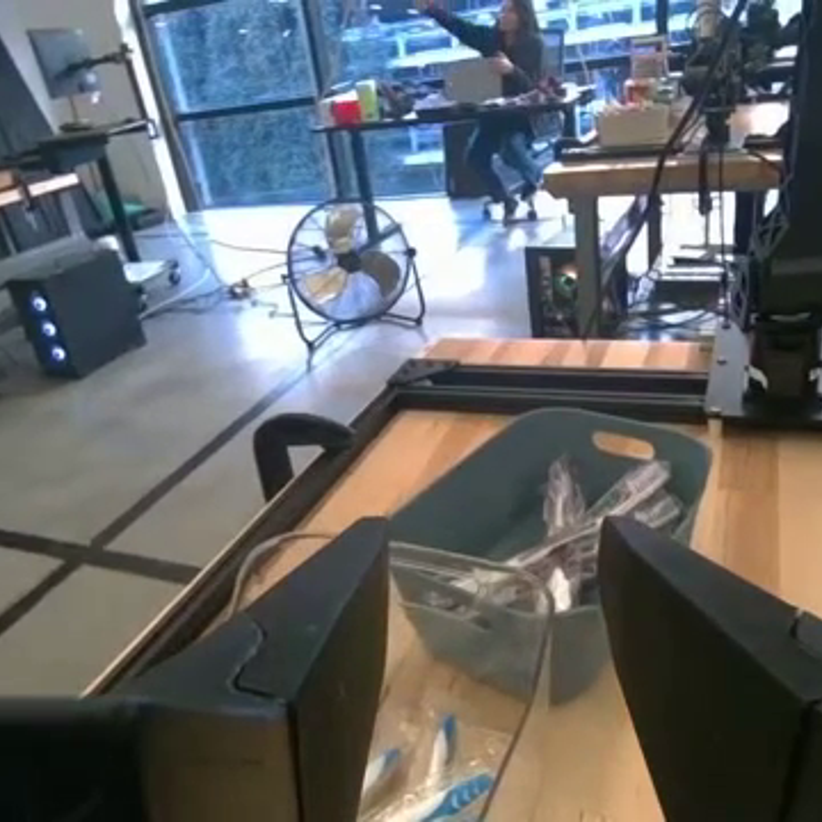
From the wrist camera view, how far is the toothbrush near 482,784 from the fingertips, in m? Roughly 0.311 metres.
